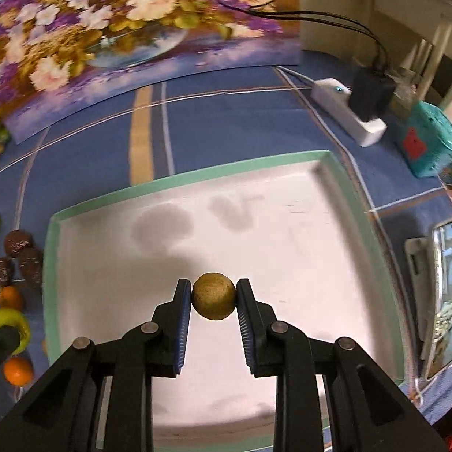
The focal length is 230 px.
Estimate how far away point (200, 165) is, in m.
0.22
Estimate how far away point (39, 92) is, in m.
0.26
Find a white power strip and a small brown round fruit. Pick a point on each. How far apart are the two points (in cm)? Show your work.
White power strip: at (347, 111), depth ≈ 21.8 cm
Small brown round fruit: at (213, 297), depth ≈ 10.8 cm
Gap in the image plane ≈ 25.0 cm
Depth gap = 21.8 − 10.8 = 11.0 cm
Distance = √(gap in the image plane² + depth gap²) = √(25.0² + 11.0²) = 27.3 cm
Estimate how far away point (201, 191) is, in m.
0.21
